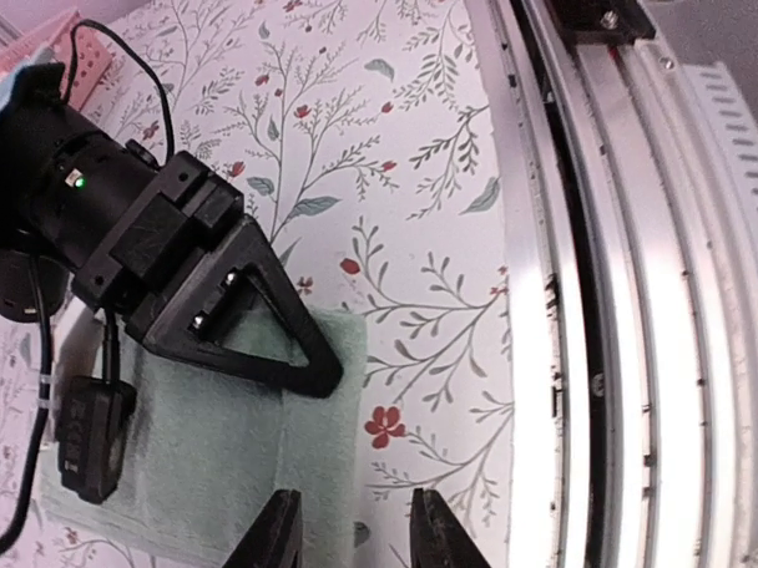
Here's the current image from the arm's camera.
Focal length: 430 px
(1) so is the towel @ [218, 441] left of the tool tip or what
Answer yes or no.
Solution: yes
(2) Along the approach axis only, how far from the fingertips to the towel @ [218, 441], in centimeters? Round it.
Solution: I'd say 8 cm.
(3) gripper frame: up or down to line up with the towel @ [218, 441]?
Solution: The gripper should go down.
